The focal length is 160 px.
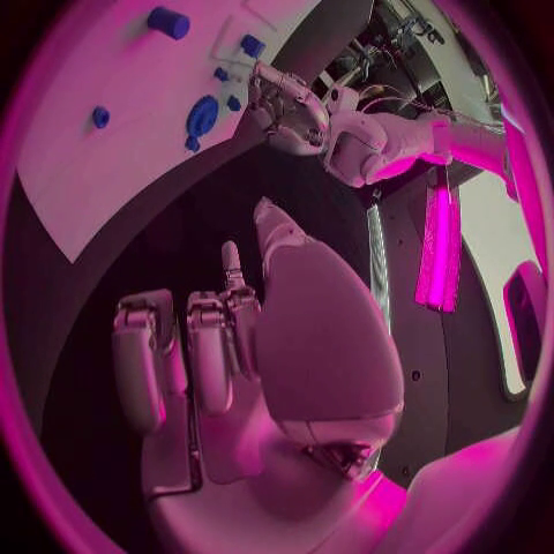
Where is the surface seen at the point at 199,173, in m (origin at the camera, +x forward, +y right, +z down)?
(0.358, -0.198, -0.222)

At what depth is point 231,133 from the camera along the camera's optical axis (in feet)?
1.042

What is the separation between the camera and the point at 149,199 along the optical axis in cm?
22.7

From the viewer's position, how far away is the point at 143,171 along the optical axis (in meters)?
0.158

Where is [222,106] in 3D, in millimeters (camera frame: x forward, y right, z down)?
(209, -92, -247)

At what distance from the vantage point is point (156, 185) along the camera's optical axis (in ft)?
0.741

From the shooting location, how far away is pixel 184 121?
6.40 inches

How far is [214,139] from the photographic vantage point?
10.80 inches

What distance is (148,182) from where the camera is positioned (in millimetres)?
184

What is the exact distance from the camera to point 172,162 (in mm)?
208

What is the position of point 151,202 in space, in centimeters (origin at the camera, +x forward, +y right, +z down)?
(24.1, -24.0, -11.8)

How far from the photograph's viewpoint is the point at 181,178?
29.5 centimetres
